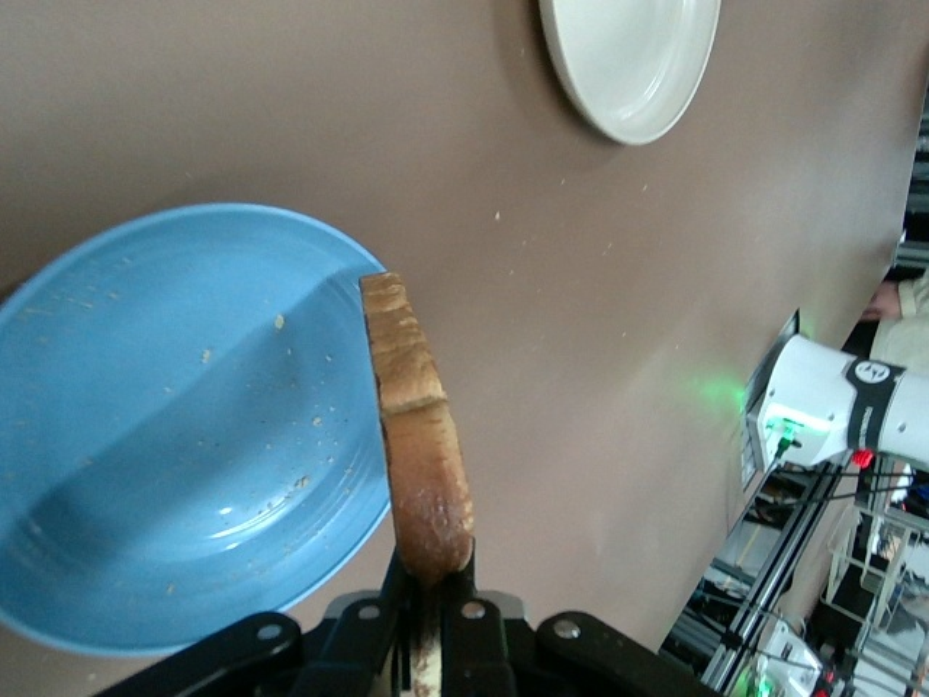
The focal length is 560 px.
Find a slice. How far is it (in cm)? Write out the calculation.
Location: (412, 436)
Edge pixels: (383, 432), (454, 423)
Apparent size = sqrt((454 - 383)^2 + (432 - 423)^2) = 72 px
Actual size ≈ 1.6 cm
Depth = focal length * actual size / apparent size = 560 * 1.6 / 72 = 12.4 cm
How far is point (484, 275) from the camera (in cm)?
36.2
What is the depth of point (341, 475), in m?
0.315
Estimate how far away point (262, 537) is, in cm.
28.9
